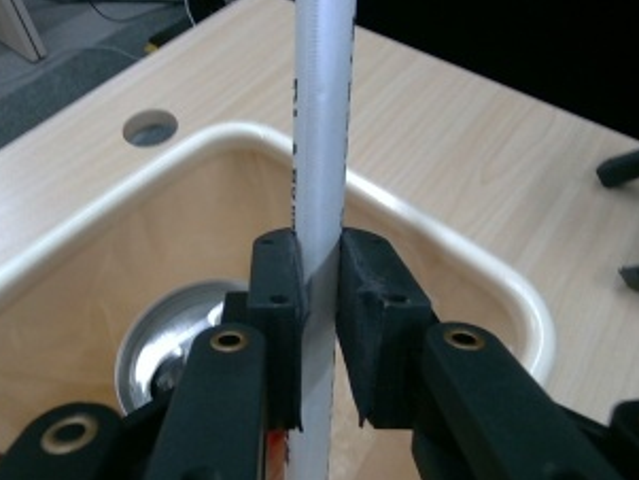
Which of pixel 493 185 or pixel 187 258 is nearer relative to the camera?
pixel 187 258

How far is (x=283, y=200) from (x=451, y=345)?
0.509 feet

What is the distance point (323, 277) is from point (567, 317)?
0.903 ft

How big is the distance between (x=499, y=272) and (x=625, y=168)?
27.4 centimetres

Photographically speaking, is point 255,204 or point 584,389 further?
point 584,389

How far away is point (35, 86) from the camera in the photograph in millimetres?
1405

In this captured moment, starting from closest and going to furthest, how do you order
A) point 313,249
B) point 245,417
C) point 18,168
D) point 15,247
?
1. point 245,417
2. point 313,249
3. point 15,247
4. point 18,168

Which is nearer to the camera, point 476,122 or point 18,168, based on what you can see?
point 18,168

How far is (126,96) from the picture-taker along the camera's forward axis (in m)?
0.42

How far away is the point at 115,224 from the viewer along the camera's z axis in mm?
175

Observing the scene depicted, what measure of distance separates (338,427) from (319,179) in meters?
0.20

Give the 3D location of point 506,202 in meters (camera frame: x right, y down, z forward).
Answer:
(0.146, -0.029, 0.375)

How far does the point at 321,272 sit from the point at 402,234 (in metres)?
0.08

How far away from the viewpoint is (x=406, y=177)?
38.3 centimetres

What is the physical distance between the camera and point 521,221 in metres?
0.36

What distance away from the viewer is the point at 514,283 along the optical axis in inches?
6.29

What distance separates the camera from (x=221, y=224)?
22.5 cm

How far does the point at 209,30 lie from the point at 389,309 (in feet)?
1.62

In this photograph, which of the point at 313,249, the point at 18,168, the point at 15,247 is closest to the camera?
the point at 313,249

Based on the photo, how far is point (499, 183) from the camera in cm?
38.6

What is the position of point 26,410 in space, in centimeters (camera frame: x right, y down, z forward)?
(-11.5, 6.7, 17.1)

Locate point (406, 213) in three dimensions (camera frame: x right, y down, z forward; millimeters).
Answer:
(32, -10, 177)

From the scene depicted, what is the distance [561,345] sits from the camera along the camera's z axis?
31.0 centimetres
